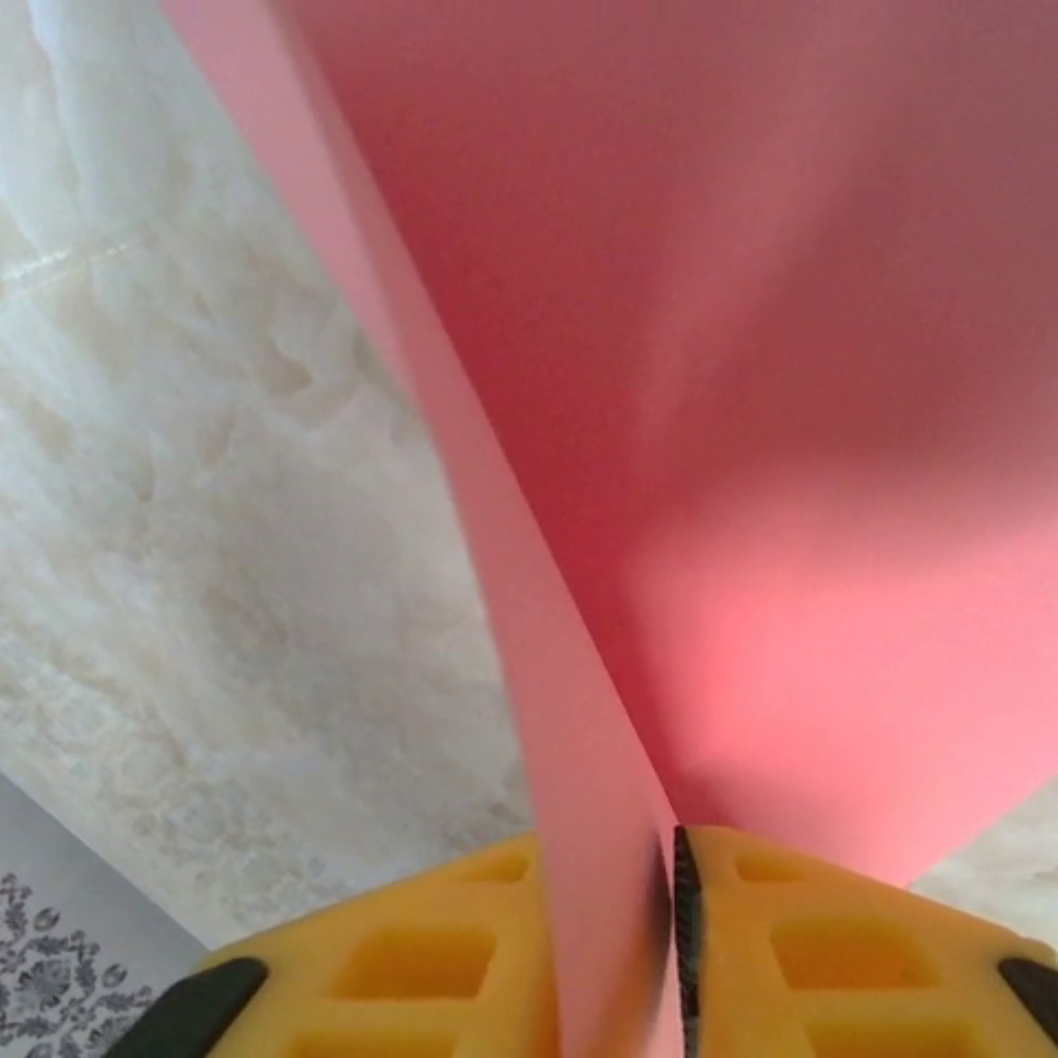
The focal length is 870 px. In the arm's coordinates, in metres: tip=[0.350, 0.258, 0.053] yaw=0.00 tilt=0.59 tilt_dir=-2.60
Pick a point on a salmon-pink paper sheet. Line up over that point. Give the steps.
Salmon-pink paper sheet: at (796, 331)
Where the gripper would land: (784, 612)
Gap right in the image ≈ -0.004 m
Gap up in the image ≈ 0.042 m
Image right, in the arm's axes = (cos(yaw), sin(yaw)) = (cos(0.00), sin(0.00)) = (1.000, 0.000)
Image up, in the arm's axes = (-sin(yaw), cos(yaw)) = (0.000, 1.000)
Move = gap right × image right + gap up × image up = -0.004 × (1.000, 0.000) + 0.042 × (0.000, 1.000) = (-0.004, 0.042) m
Target = tip + move = (0.350, 0.258) + (-0.004, 0.042) = (0.346, 0.300) m
Distance to move = √((-0.004)² + 0.042²) = 0.042 m
Lined up before moving (within 0.02 m)? 0.042 ≥ 0.02, so no
